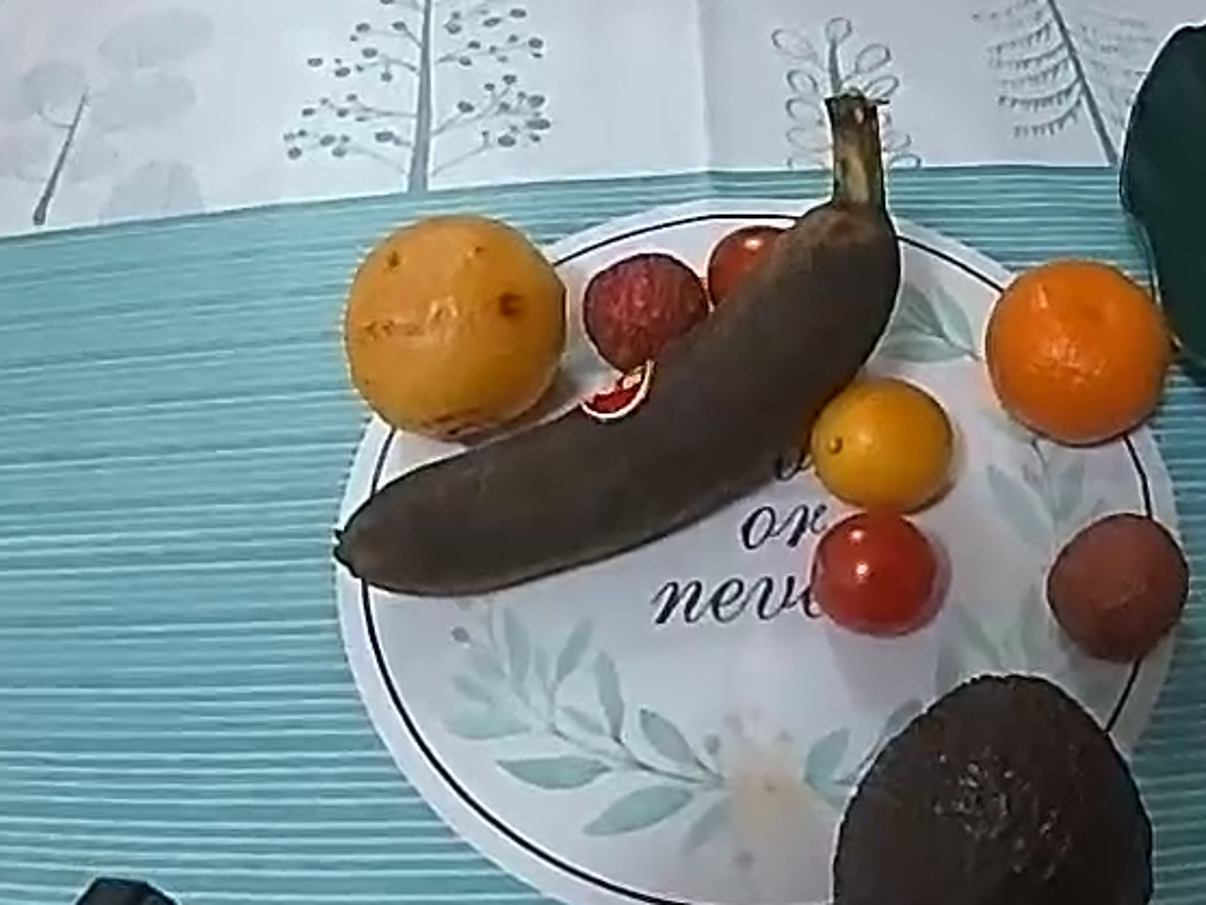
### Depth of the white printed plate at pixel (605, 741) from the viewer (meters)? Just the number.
0.288

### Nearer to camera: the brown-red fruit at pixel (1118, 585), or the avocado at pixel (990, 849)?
avocado

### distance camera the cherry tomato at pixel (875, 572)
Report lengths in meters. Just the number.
0.285

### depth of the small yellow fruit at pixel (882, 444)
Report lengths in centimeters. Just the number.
29.3

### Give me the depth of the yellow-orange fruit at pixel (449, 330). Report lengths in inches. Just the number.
11.5

